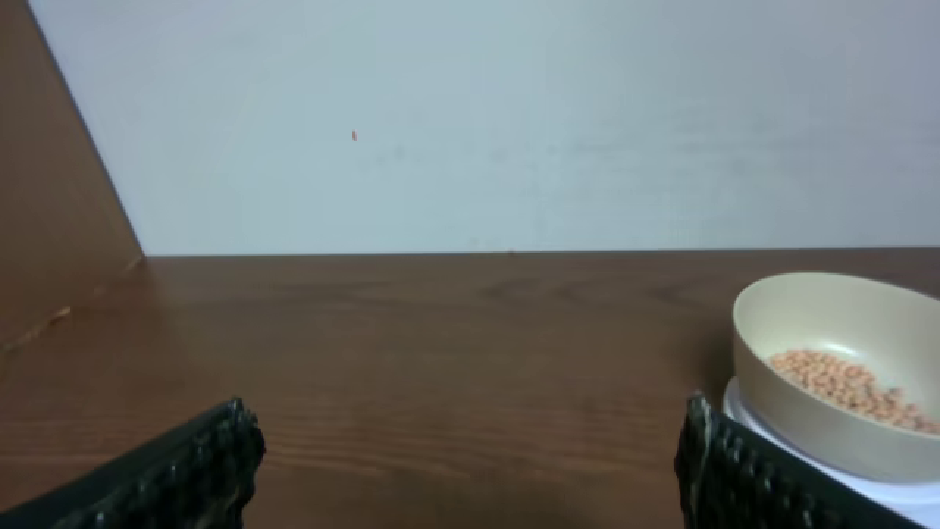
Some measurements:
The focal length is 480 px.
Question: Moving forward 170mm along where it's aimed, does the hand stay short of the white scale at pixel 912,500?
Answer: Nope

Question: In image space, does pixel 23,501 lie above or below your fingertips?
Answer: Below

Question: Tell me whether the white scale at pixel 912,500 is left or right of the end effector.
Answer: Right

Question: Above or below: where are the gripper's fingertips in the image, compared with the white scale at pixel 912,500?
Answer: Above

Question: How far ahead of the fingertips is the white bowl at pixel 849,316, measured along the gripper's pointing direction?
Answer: 25.0cm

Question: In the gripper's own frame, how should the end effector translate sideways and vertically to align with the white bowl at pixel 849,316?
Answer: Right 30.0cm / down 13.0cm

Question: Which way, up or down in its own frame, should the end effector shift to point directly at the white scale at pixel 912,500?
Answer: Down

